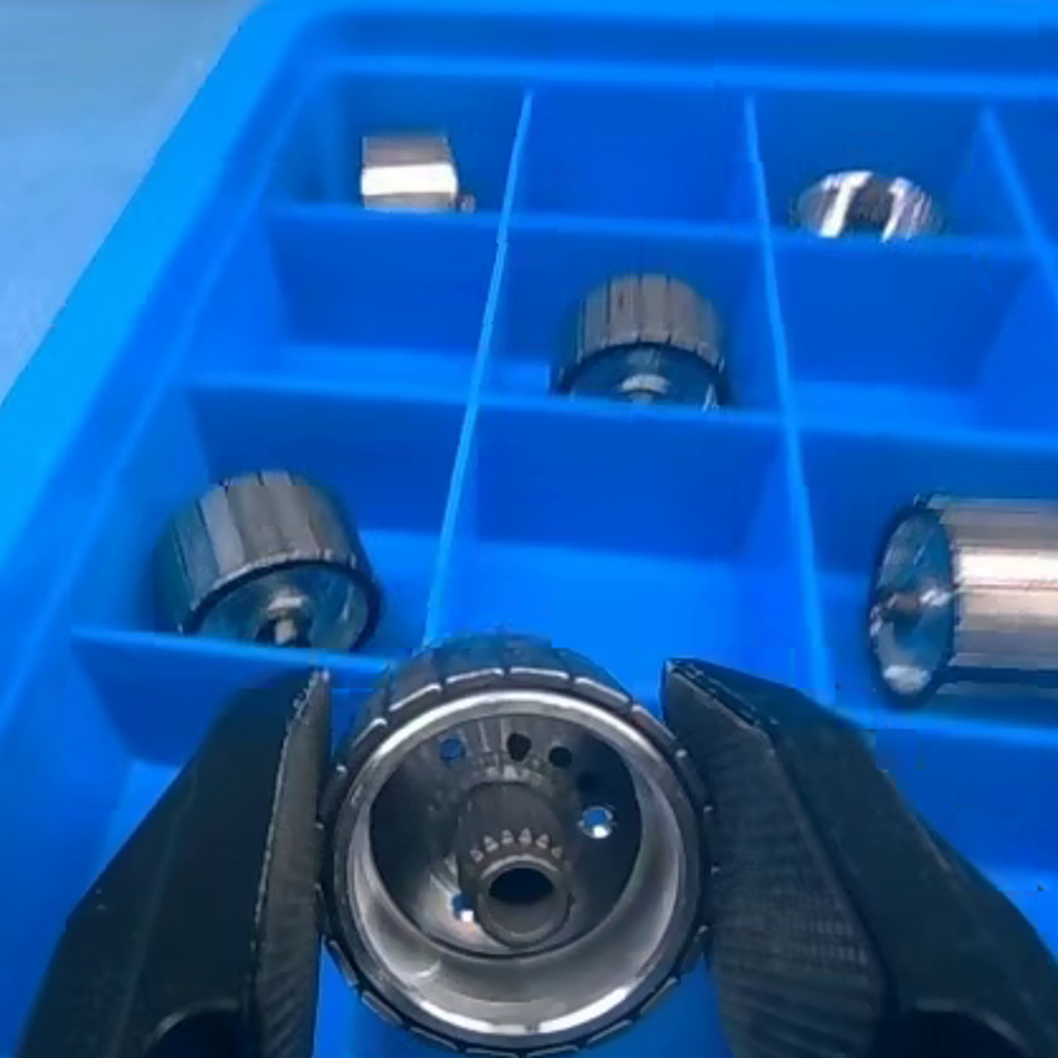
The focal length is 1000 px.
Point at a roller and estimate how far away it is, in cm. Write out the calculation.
Position in the image: (512, 841)
Opposite edges: (512, 635), (520, 1055)
Apparent size = √((520 − 512)² + (1055 − 635)²) = 420 px
Real size ≈ 3.9 cm
Distance from the camera = focal length × real size ÷ apparent size = 1000 × 3.9 ÷ 420 = 9.3 cm
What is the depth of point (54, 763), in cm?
13.3
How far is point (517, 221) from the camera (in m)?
0.195
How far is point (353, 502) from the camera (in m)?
0.182
